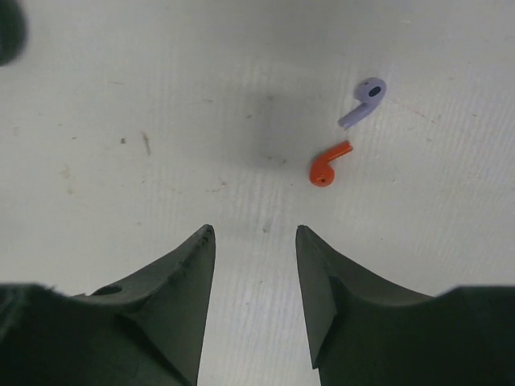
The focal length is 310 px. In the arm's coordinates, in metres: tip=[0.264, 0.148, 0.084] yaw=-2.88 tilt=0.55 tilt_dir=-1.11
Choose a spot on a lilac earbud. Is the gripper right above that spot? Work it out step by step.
Lilac earbud: at (371, 92)
Spot straight below the gripper: (268, 190)
Gap right in the image: about 0.056 m
Gap up in the image: about 0.063 m
Image right, in the arm's axes = (cos(yaw), sin(yaw)) = (cos(-2.88), sin(-2.88)) = (-0.966, -0.259)
Image up, in the arm's axes = (-sin(yaw), cos(yaw)) = (0.259, -0.966)
Move = gap right * image right + gap up * image up = 0.056 * (-0.966, -0.259) + 0.063 * (0.259, -0.966) = (-0.038, -0.075) m
Target = tip + move = (0.264, 0.148) + (-0.038, -0.075) = (0.226, 0.073) m
Distance to move = sqrt((-0.038)^2 + (-0.075)^2) = 0.084 m
Lined up (within 0.02 m)? 0.084 >= 0.02, so no
